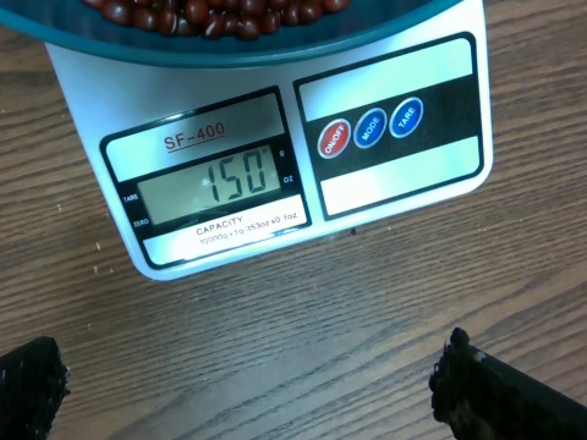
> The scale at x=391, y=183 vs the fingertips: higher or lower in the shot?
higher
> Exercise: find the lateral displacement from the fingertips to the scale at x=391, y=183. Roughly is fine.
5 centimeters right
